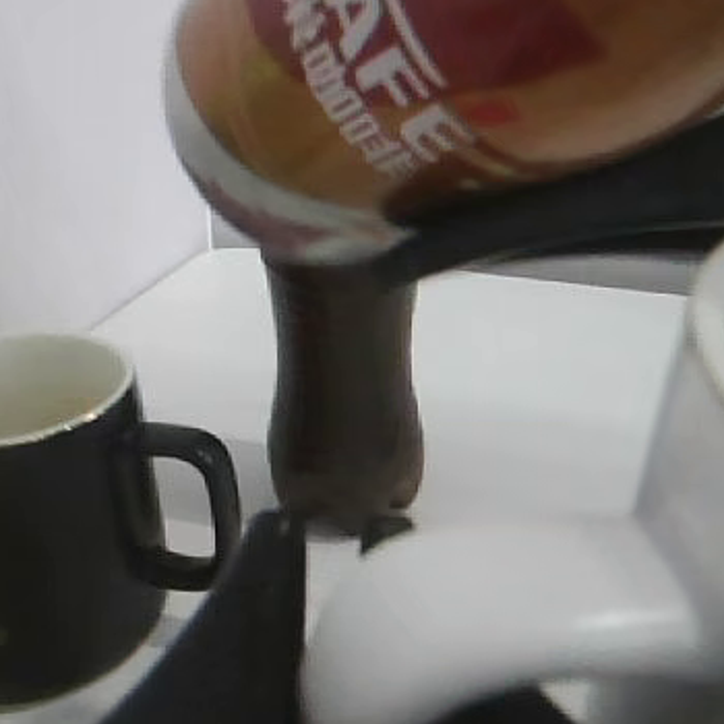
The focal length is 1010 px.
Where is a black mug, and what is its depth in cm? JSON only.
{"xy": [19, 514], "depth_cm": 29.1}
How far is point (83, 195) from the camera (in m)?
0.55
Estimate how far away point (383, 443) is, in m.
0.37
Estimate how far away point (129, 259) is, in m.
0.60
